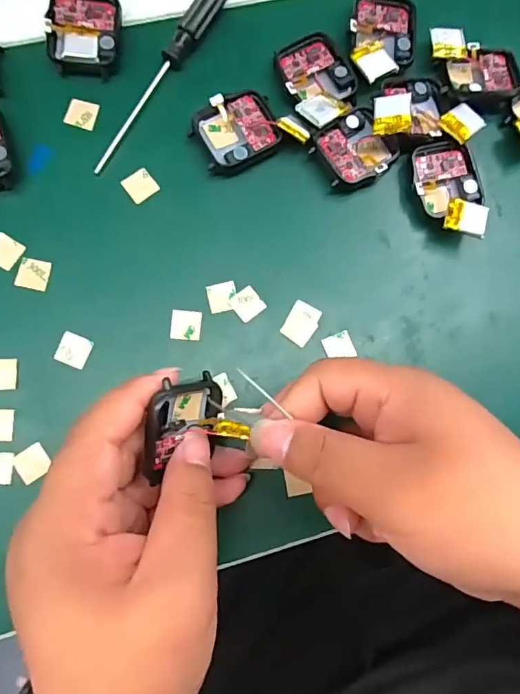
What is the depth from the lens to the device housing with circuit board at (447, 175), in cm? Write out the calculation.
Opposite edges: (418, 147), (443, 218)
Physical size across the line of sight ≈ 4.3 cm
Size in pixels = √((443 - 418)² + (218 - 147)²) = 75 px
Focal length ≈ 480 px
Depth = focal length · physical size / size in pixels = 480 · 4.3 / 75 = 27.5 cm
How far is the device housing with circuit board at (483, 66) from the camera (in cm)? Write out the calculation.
Opposite edges: (445, 70), (519, 70)
Physical size across the line of sight ≈ 4.3 cm
Size in pixels = 519 - 445 = 74 px
Depth = focal length · physical size / size in pixels = 480 · 4.3 / 74 = 27.9 cm
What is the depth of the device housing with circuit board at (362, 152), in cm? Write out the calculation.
Opposite edges: (332, 184), (397, 144)
Physical size across the line of sight ≈ 4.2 cm
Size in pixels = √((397 - 332)² + (184 - 144)²) = 76 px
Depth = focal length · physical size / size in pixels = 480 · 4.2 / 76 = 26.5 cm
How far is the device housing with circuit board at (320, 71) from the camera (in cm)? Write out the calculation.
Opposite edges: (275, 71), (354, 71)
Physical size across the line of sight ≈ 4.4 cm
Size in pixels = 354 - 275 = 79 px
Depth = focal length · physical size / size in pixels = 480 · 4.4 / 79 = 26.7 cm
